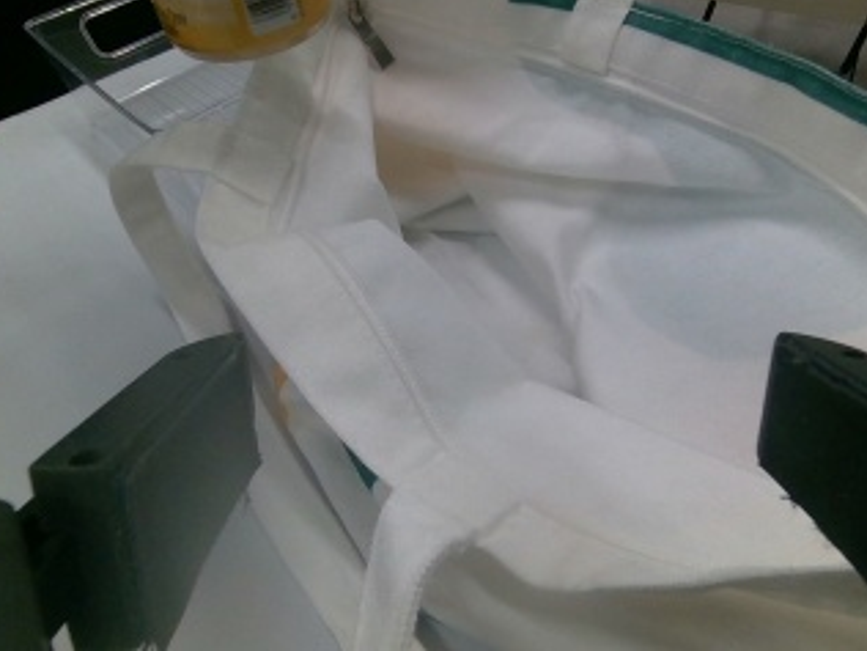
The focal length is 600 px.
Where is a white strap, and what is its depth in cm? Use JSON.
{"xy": [599, 39], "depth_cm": 23.9}
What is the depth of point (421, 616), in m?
0.196
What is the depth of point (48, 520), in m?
0.061
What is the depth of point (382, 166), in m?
0.298
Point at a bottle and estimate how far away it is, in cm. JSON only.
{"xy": [223, 26], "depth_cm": 20.8}
